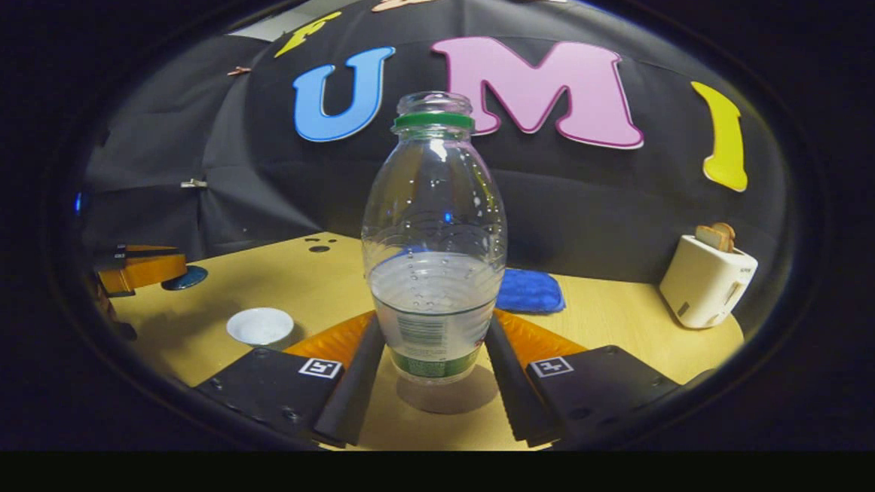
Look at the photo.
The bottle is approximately 6.1 centimeters in width.
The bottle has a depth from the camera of 8.9 centimeters.
